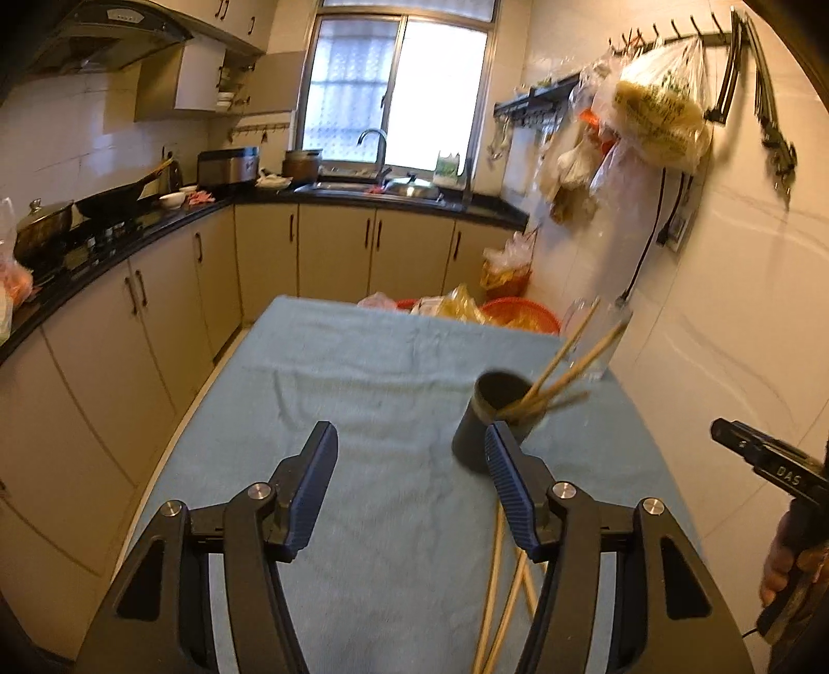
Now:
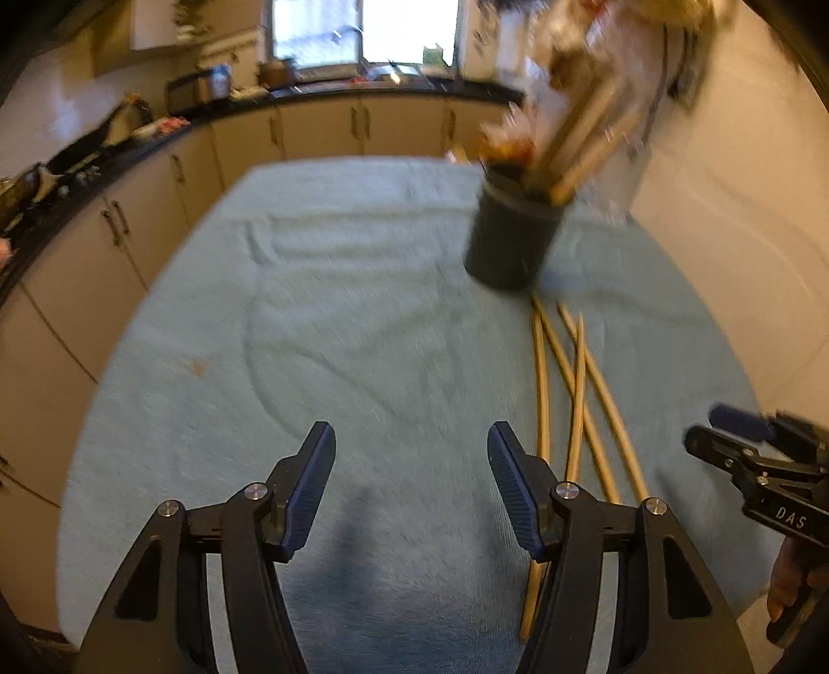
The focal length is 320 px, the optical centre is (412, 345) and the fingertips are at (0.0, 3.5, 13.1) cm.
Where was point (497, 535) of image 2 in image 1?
[454, 643]
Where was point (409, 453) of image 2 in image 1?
[401, 592]
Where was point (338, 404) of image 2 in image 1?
[354, 558]
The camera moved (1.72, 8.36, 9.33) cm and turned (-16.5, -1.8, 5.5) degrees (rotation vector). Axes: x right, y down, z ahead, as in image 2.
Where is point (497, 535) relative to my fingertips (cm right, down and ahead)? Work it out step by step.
Same point in image 1: (454, 643)
Lens distortion: too large to triangulate
Depth by eye ≈ 14.7 cm
Right of the camera ≈ 4.6 cm
Down from the camera ≈ 10.3 cm
From the fingertips = (right, down, depth) - fingertips = (4.6, 10.3, 14.7) - (0.0, 3.5, 13.1) = (4.6, 6.8, 1.6) cm
Would closing now pinch that exact spot? no
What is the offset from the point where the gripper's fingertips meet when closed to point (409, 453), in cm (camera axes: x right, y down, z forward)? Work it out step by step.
Same point in image 1: (401, 592)
Lens distortion: too large to triangulate
Depth by eye ≈ 17.7 cm
Right of the camera ≈ -0.2 cm
Down from the camera ≈ 6.2 cm
From the fingertips = (right, down, depth) - fingertips = (-0.2, 6.2, 17.7) - (0.0, 3.5, 13.1) = (-0.2, 2.7, 4.6) cm
Would closing now pinch that exact spot? no
